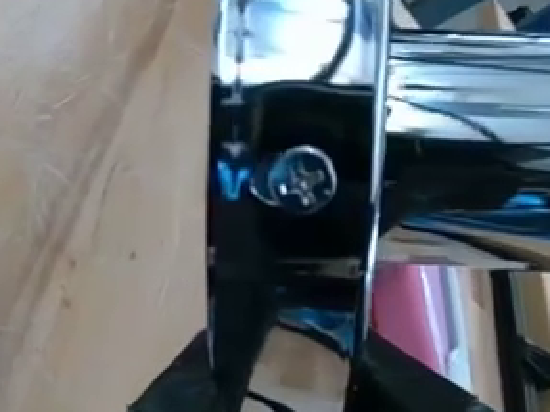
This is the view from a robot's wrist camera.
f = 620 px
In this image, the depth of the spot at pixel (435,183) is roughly 9.4 centimeters.
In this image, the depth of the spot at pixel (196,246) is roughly 28.8 centimeters.
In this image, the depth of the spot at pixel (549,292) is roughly 63.2 centimeters.
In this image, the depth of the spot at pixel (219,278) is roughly 7.9 centimeters.
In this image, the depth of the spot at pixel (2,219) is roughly 21.2 centimeters.
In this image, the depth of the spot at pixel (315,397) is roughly 8.8 centimeters.
